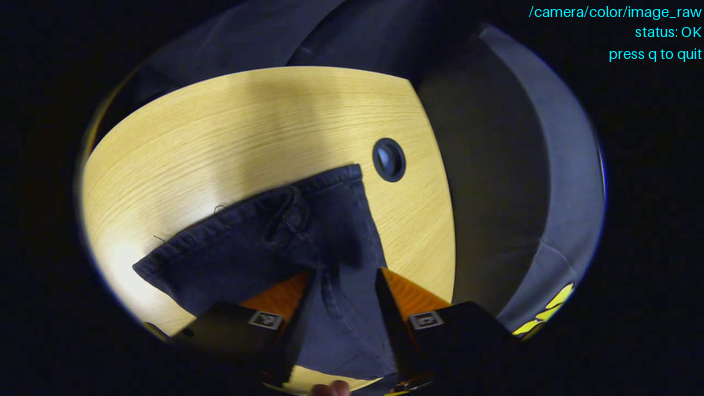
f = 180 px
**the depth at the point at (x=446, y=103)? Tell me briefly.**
Roughly 23.0 cm.

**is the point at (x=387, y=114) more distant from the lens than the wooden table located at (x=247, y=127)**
Yes.

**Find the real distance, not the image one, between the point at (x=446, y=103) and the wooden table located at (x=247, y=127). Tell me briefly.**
Roughly 30.8 cm.

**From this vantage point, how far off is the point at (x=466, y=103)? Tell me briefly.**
Its depth is about 20.0 cm.

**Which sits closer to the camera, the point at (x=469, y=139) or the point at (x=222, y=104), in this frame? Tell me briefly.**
The point at (x=222, y=104) is closer.

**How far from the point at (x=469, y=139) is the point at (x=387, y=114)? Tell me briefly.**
approx 15.1 cm

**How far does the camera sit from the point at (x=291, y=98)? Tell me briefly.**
It's roughly 16.0 cm from the lens.

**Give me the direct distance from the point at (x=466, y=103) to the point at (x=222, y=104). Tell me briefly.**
My estimate is 34.1 cm.

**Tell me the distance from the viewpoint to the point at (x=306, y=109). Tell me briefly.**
Around 17.2 cm.

